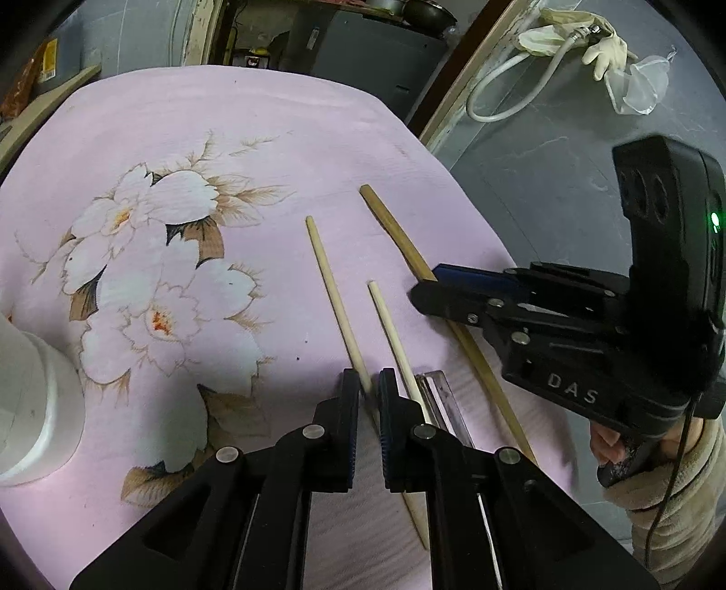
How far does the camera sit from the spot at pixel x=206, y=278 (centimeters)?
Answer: 11.5 centimeters
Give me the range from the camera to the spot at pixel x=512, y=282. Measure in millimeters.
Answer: 137 millimeters
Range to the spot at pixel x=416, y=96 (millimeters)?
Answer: 928 millimeters
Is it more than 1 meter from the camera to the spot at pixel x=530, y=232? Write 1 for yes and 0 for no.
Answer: 0
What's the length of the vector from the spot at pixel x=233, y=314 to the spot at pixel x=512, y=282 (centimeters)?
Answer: 14.2 centimeters
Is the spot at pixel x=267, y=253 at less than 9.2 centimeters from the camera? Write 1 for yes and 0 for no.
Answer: 0
